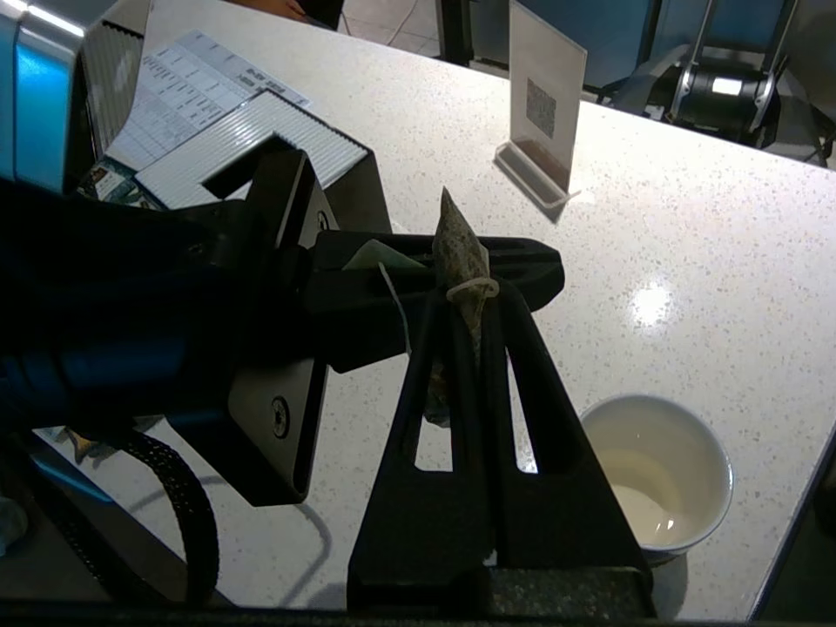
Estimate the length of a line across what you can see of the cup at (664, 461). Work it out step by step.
True span: about 8.5 cm
Endpoints: (632, 395), (702, 540)
Span in pixels = sqrt((702 - 632)^2 + (540 - 395)^2) = 161 px
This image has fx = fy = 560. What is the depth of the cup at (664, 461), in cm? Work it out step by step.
Distance from the camera = focal length * true span / span in pixels = 560 * 8.5 / 161 = 29.6 cm
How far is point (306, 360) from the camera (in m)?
0.179
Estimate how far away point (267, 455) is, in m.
0.152
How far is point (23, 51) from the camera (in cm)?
11.1
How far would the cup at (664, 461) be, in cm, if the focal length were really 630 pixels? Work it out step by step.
Distance from the camera = focal length * true span / span in pixels = 630 * 8.5 / 161 = 33.3 cm
